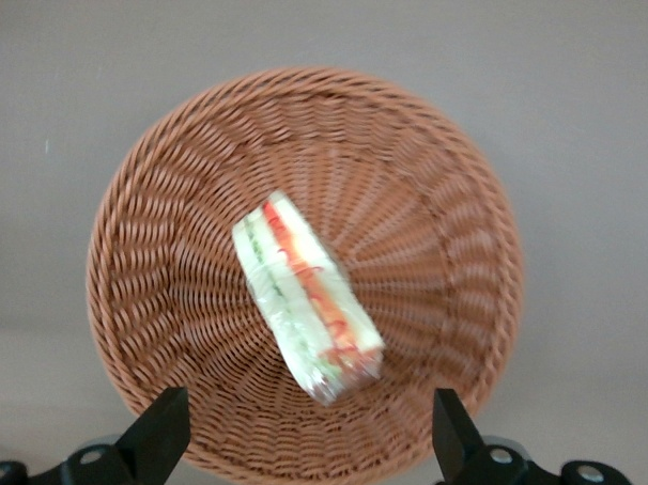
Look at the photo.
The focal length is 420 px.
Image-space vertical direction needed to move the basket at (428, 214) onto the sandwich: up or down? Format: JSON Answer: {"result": "down"}
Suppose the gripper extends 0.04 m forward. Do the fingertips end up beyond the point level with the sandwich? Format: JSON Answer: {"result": false}
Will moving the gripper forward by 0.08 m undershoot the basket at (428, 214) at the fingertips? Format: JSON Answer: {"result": true}
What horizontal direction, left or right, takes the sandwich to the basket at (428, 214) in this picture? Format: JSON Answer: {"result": "right"}
